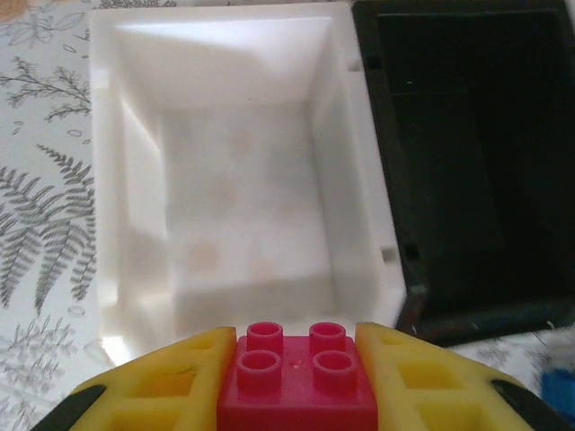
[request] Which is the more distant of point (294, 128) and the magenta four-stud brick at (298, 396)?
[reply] Point (294, 128) is further.
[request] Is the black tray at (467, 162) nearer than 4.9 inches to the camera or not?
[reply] No.
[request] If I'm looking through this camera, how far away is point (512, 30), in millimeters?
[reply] Somewhere near 191 millimeters.
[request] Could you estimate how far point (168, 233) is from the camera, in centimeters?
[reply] That's 21.2 centimeters.
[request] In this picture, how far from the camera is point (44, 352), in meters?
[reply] Somewhere near 0.195 meters.
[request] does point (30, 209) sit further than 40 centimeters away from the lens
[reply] No.
